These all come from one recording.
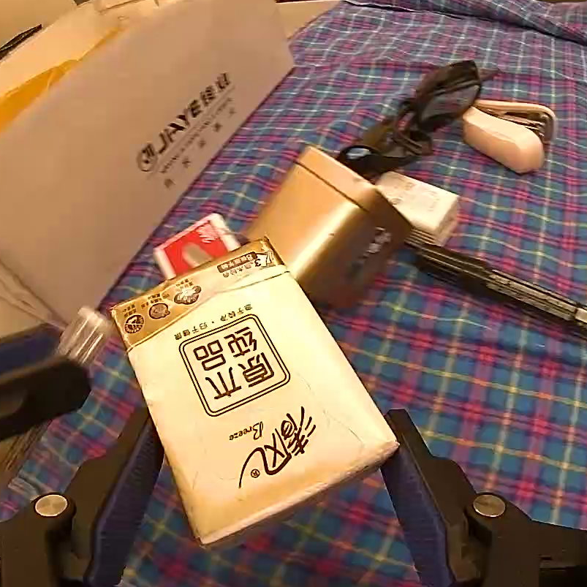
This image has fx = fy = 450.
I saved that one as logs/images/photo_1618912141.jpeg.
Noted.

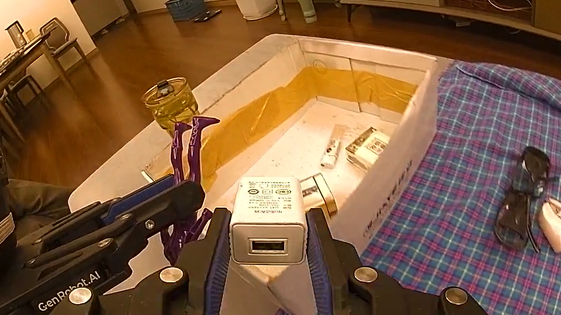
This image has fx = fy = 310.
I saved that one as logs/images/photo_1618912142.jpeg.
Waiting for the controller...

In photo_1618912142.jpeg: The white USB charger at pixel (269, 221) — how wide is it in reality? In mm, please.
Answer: 27mm
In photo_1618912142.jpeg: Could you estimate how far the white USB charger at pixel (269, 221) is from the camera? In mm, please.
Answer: 105mm
